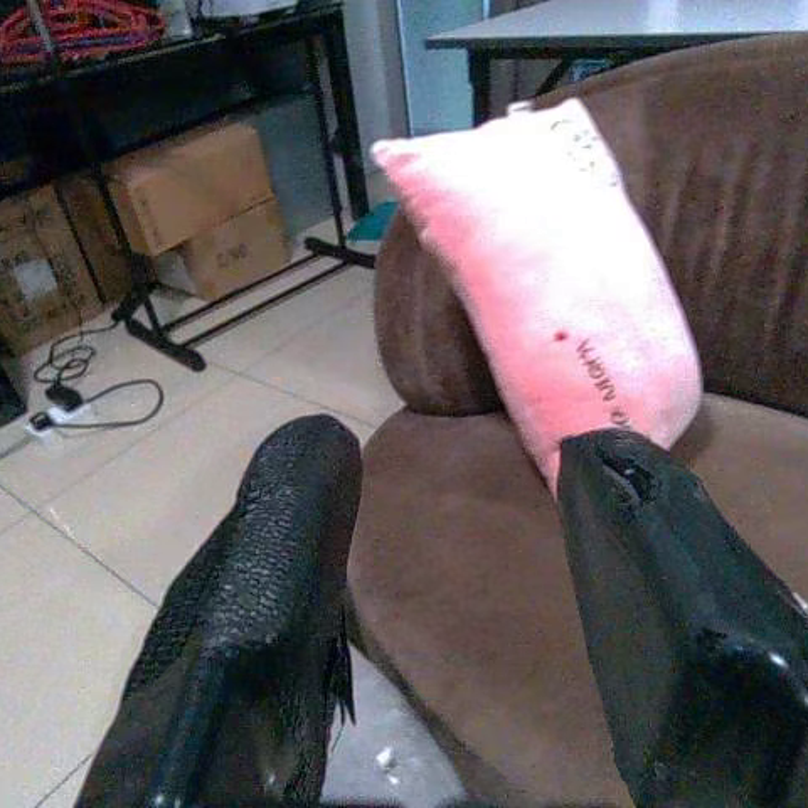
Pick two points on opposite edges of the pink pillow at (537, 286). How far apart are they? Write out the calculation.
Physical size ≈ 19.7 cm
Edge pixels: (470, 322), (646, 230)
Apparent size = √((646 − 470)² + (322 − 230)²) = 199 px
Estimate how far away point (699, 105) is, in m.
0.74
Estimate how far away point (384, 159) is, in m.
0.60
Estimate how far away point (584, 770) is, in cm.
48.2
